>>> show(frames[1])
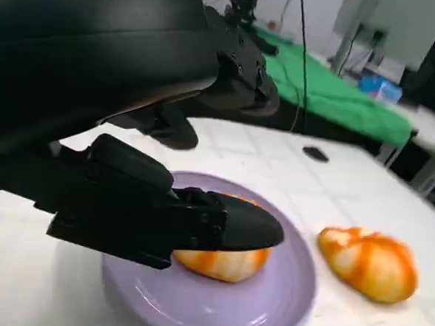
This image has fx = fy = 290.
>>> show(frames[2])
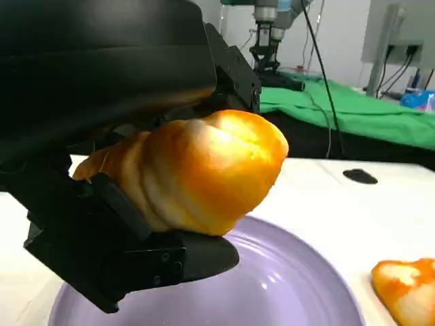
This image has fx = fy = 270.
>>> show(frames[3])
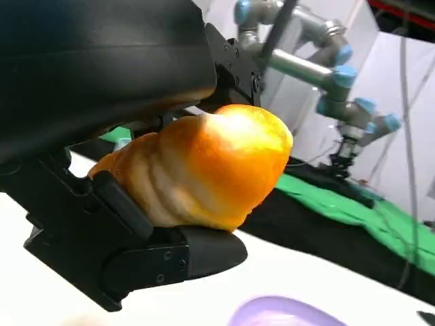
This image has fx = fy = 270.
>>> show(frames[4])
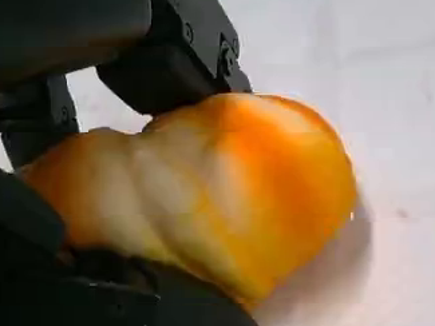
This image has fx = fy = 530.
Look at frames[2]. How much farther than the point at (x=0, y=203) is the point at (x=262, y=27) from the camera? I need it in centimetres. 54.0 cm
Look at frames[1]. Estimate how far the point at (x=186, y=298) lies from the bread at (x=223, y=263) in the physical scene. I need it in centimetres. 4.0 cm
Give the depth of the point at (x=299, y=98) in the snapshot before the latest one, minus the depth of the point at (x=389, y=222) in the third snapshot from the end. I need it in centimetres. 125.9 cm
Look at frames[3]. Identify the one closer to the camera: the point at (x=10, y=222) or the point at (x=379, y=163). the point at (x=10, y=222)
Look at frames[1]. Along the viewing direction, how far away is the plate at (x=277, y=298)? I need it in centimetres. 25.6 cm
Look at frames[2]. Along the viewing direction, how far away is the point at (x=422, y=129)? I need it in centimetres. 51.5 cm
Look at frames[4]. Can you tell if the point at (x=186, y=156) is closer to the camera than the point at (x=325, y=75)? yes
